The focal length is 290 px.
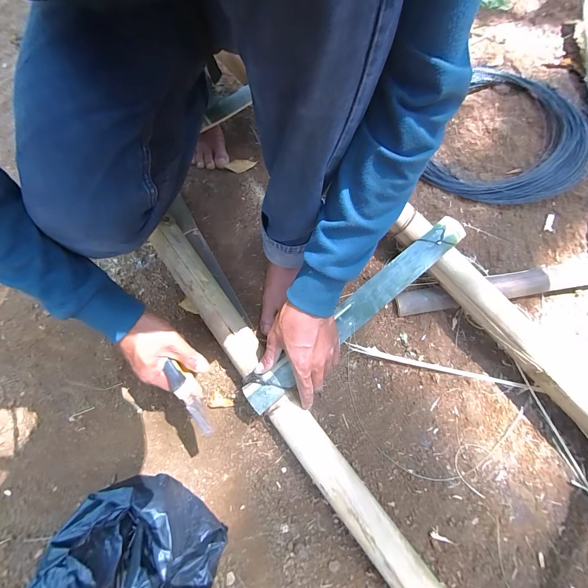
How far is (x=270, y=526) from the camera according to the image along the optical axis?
1.271 feet

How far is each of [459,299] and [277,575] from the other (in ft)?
1.507

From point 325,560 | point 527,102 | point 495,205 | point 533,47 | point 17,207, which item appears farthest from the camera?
point 533,47

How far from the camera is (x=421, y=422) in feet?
1.434

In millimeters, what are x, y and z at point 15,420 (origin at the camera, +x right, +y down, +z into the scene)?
(-412, 187, 424)

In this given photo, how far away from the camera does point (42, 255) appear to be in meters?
0.284

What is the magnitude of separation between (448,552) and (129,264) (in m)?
0.670

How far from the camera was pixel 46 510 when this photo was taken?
39.0cm

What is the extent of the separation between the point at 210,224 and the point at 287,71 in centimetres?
39.3

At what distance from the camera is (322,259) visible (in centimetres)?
31.6

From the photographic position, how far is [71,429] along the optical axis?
1.381 feet

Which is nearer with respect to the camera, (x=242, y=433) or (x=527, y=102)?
(x=242, y=433)

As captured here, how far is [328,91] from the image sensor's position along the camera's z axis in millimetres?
203

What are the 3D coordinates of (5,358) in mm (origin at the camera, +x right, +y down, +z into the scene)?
(-467, 104, 464)

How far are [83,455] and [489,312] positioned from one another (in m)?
0.625

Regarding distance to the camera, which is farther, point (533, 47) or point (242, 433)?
point (533, 47)

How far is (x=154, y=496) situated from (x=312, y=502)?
0.212m

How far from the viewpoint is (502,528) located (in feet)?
1.260

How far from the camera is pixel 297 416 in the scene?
0.395 m

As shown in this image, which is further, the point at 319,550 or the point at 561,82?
the point at 561,82

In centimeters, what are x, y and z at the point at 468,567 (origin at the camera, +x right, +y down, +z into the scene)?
(23.0, 36.0, 37.7)

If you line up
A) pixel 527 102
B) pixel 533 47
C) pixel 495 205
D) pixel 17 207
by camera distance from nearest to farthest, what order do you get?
pixel 17 207
pixel 495 205
pixel 527 102
pixel 533 47

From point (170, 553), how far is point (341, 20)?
18.28 inches
